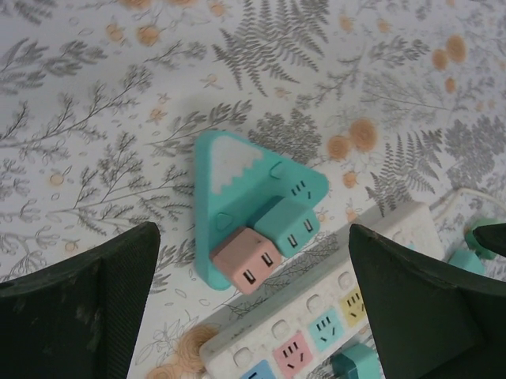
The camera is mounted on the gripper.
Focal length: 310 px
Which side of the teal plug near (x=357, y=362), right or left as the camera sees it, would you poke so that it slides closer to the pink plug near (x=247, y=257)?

right

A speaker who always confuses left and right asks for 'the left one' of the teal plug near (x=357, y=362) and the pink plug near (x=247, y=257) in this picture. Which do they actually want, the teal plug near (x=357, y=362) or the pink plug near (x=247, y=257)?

the teal plug

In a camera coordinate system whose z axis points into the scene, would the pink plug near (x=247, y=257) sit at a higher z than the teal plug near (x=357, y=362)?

no

